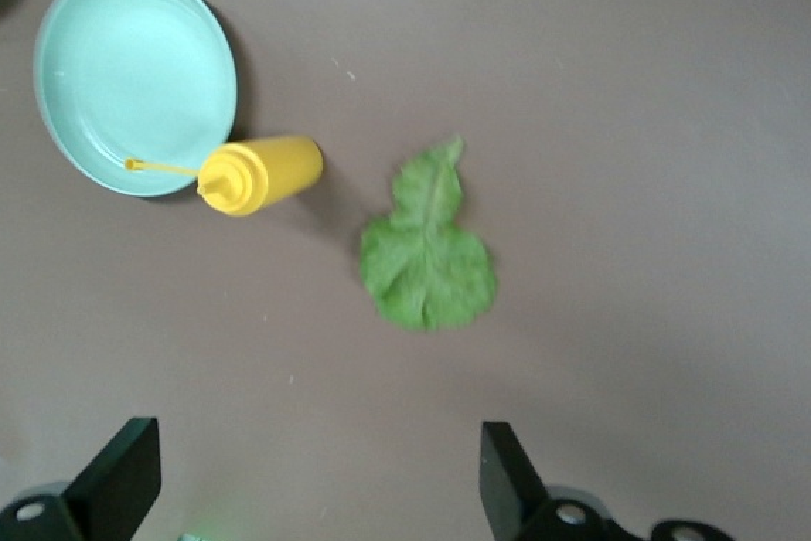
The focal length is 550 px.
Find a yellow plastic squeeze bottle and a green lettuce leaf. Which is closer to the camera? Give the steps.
Yellow plastic squeeze bottle: at (249, 174), depth ≈ 34.3 cm
Green lettuce leaf: at (429, 278), depth ≈ 47.8 cm
Comparison: 34.3 < 47.8
Answer: yellow plastic squeeze bottle
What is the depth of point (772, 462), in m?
0.451
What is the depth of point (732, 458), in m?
0.458
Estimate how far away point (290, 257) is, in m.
0.513
